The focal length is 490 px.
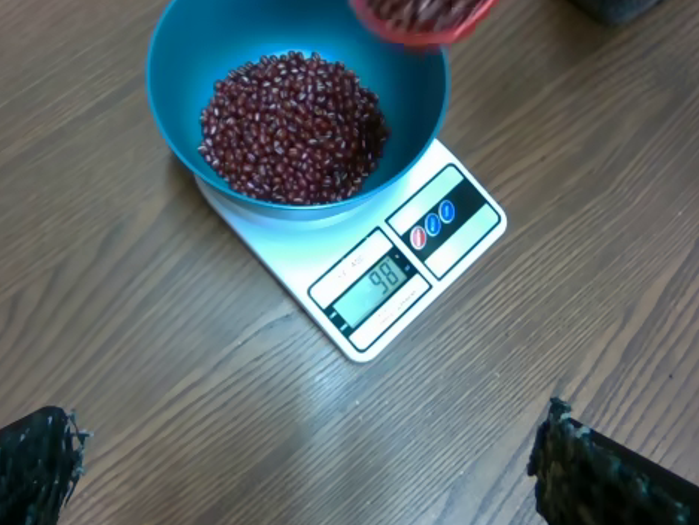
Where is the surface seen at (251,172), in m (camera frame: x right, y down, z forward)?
(-0.062, -0.056, 0.298)

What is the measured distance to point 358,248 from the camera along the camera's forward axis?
327 mm

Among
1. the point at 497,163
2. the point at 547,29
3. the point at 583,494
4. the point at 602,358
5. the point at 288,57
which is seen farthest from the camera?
the point at 547,29

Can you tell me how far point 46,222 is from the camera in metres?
0.327

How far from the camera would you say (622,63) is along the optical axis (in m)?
0.419

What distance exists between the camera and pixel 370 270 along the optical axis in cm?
32.6

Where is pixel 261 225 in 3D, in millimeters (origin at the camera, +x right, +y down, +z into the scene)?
(-59, -24, 319)

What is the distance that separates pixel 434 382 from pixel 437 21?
22.2cm

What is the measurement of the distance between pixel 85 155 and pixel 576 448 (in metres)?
0.366

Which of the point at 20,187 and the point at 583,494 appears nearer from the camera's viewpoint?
the point at 583,494

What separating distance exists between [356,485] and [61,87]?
36.2 centimetres

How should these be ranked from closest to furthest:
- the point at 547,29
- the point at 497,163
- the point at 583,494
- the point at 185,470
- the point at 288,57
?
the point at 583,494 → the point at 185,470 → the point at 288,57 → the point at 497,163 → the point at 547,29

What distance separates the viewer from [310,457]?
309mm

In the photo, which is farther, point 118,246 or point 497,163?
point 497,163

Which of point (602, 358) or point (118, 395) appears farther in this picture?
point (602, 358)

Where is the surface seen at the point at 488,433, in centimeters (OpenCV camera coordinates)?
(9.1, 11.3, 32.7)

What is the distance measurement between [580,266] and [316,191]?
8.05 inches

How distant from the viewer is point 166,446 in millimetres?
299

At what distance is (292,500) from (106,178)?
25.8 cm

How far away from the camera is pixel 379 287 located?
325 mm

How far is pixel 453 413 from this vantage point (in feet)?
1.074

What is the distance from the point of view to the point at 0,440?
71 mm

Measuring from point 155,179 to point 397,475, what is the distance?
0.264m
